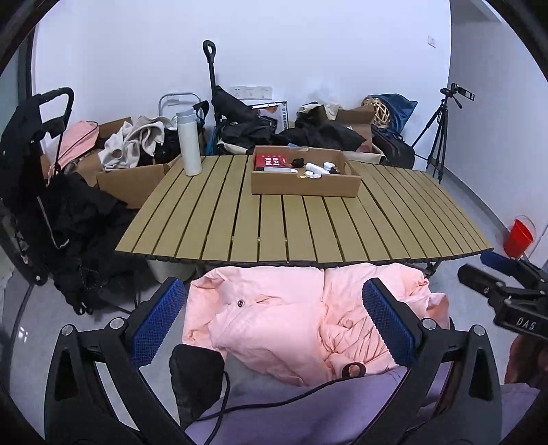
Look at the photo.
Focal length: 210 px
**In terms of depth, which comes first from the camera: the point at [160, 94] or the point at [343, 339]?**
point at [343, 339]

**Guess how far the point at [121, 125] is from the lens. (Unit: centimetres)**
97.8

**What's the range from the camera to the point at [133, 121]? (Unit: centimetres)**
100.2

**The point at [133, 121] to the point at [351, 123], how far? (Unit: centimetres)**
126.3

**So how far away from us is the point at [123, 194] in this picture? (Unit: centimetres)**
77.6

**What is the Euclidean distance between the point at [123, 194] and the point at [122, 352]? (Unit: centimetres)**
97.1

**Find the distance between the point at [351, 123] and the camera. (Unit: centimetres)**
88.4

